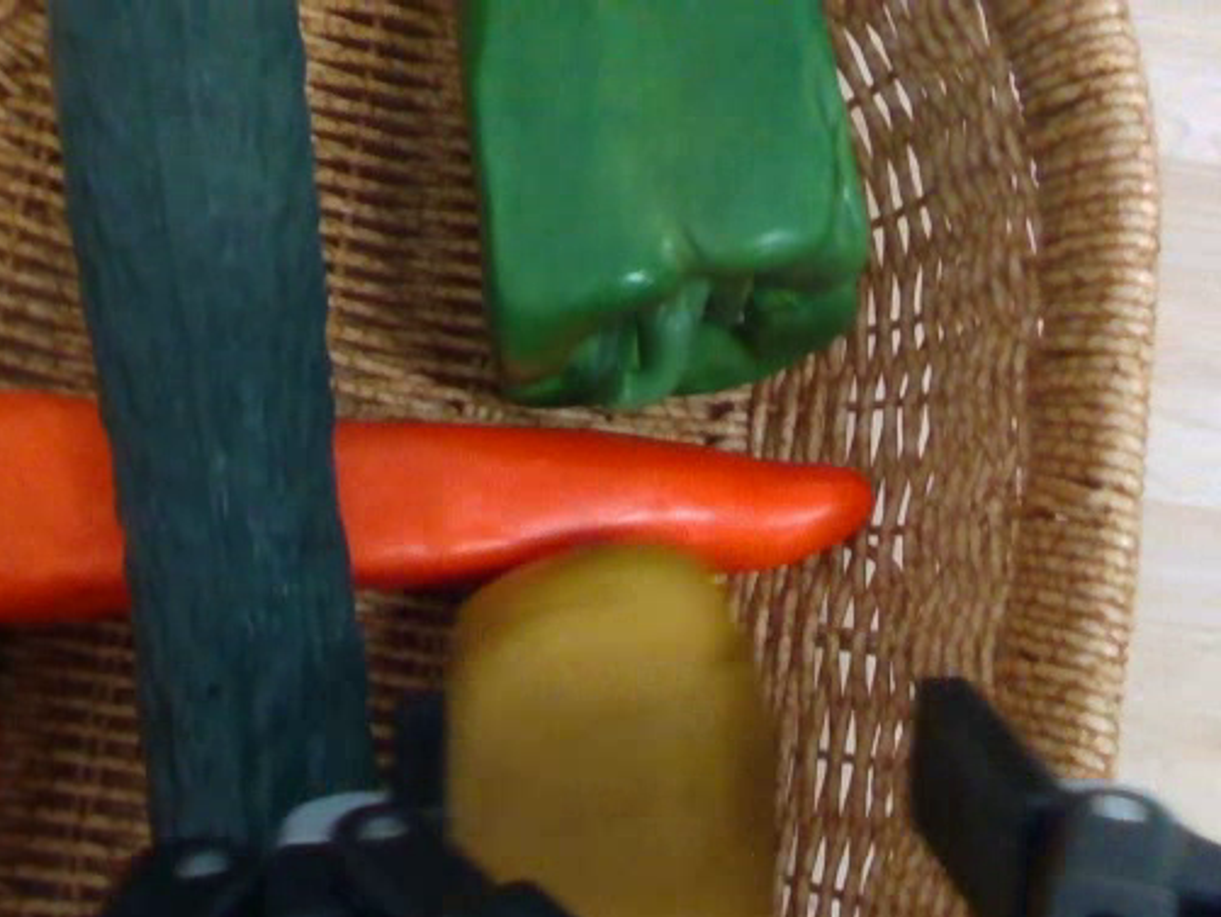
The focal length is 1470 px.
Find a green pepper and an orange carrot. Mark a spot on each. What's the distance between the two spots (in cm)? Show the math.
Green pepper: at (662, 181), depth: about 22.6 cm
Orange carrot: at (616, 502), depth: about 26.0 cm
Offset across the image: about 4.7 cm
Depth offset = 26.0 - 22.6 = 3.4 cm
Total distance = sqrt(offset across the image^2 + depth offset^2) = sqrt(4.7^2 + 3.4^2) = 5.8 cm
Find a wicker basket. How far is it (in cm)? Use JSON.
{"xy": [1027, 368], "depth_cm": 23.9}
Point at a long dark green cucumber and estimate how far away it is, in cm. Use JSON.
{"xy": [212, 487], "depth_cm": 21.4}
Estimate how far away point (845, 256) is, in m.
0.230
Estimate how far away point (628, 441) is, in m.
0.266
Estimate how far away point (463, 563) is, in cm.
25.7
